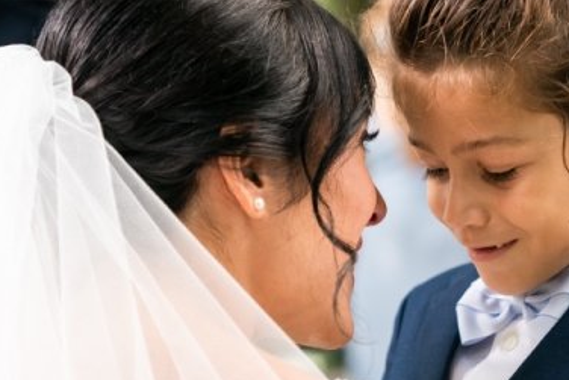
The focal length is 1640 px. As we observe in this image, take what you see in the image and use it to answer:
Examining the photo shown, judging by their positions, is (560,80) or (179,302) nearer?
(179,302)

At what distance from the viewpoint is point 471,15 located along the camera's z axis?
1711mm

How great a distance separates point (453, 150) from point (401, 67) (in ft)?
0.39

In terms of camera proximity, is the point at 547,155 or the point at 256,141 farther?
the point at 547,155

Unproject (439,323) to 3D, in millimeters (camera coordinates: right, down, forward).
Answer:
(181, 156, 1909)

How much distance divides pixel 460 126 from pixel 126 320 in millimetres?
489

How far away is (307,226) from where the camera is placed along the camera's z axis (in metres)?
1.51

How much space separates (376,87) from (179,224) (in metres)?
0.30

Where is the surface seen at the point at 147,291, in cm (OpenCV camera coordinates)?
(-11, 8, 138)

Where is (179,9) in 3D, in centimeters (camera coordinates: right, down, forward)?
(-9, -16, 144)

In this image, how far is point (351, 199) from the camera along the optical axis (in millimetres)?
1549

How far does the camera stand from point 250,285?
1512mm

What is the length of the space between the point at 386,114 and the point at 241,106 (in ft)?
11.4

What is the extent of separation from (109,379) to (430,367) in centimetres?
60

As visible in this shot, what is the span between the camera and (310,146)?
1474 mm

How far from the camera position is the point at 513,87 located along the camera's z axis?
1692 millimetres

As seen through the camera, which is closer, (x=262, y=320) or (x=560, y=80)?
(x=262, y=320)

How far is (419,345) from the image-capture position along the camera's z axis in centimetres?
192

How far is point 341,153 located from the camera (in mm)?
1509

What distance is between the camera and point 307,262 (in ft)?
5.02

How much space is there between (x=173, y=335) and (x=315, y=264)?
209 mm
